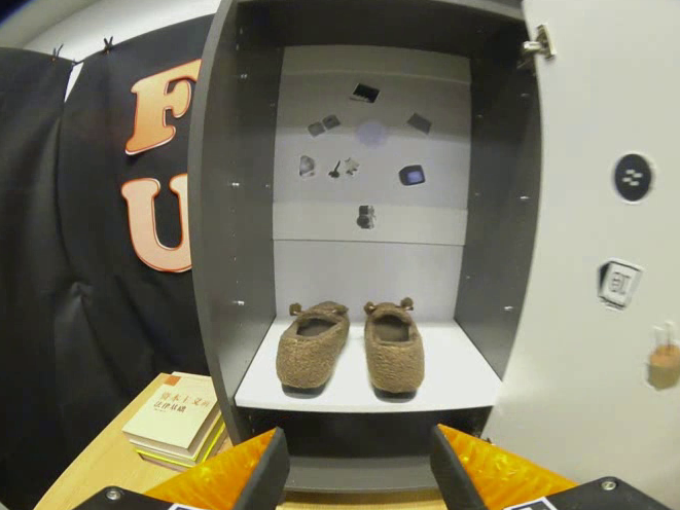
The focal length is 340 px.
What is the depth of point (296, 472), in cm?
46.0
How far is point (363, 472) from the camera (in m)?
0.469
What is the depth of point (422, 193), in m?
0.571
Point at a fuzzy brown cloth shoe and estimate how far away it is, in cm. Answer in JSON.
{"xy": [395, 351], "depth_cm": 37.6}
